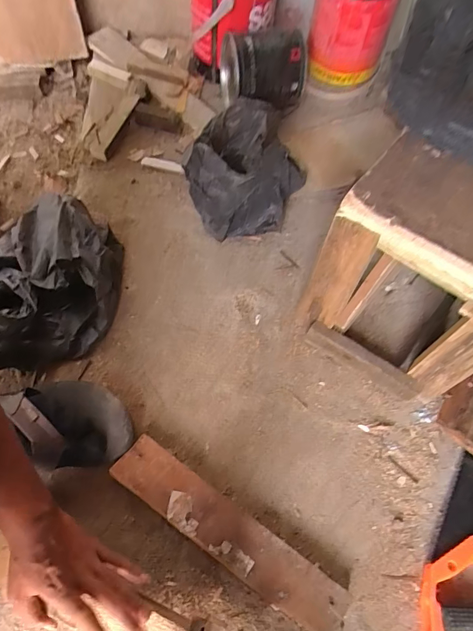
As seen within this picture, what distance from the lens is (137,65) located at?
0.915 m

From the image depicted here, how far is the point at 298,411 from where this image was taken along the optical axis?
52.8 cm

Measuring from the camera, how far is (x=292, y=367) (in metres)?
0.567

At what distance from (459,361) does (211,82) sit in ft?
2.439

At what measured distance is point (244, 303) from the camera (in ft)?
2.065

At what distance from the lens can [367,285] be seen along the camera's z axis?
0.575m

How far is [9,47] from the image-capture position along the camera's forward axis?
0.931m

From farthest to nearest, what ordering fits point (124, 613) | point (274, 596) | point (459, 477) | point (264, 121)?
point (264, 121), point (459, 477), point (274, 596), point (124, 613)

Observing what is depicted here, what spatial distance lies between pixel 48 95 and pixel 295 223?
1.864 feet

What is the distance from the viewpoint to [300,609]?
0.360 meters

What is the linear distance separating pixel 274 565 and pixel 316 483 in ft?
0.403

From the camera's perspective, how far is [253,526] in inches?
16.04

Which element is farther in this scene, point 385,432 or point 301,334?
point 301,334

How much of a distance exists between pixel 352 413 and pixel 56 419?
0.391 metres

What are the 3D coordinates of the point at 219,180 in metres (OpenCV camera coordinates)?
(-0.023, -0.157, 0.573)

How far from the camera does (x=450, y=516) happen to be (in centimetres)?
45.5

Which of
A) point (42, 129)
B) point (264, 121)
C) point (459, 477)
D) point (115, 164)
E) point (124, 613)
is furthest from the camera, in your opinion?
point (42, 129)

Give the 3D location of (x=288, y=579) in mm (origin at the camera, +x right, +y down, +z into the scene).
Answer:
(61, 299, 377)

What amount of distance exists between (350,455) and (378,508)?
7.5cm

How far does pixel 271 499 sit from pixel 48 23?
967 mm

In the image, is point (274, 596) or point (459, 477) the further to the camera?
point (459, 477)

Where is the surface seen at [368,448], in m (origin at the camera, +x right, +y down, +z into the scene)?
(0.179, 0.188, 0.504)

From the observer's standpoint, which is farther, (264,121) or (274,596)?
(264,121)
